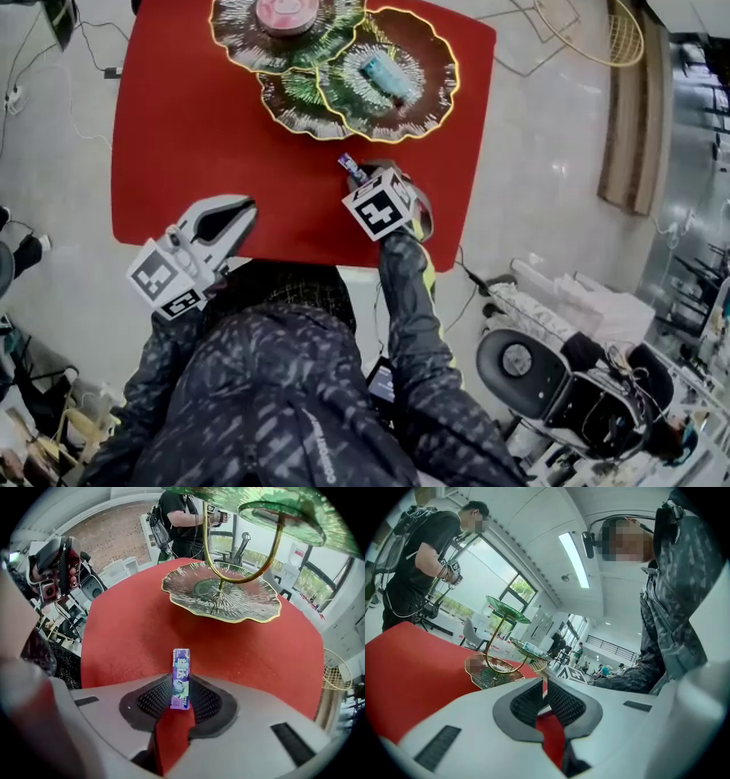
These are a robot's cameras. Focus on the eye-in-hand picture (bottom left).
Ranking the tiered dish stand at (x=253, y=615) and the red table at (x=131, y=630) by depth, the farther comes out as the red table.
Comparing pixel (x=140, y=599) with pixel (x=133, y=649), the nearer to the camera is pixel (x=133, y=649).
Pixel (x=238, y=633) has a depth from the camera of 13.9 centimeters.
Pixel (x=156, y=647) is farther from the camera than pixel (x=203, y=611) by 3.3 centimeters.
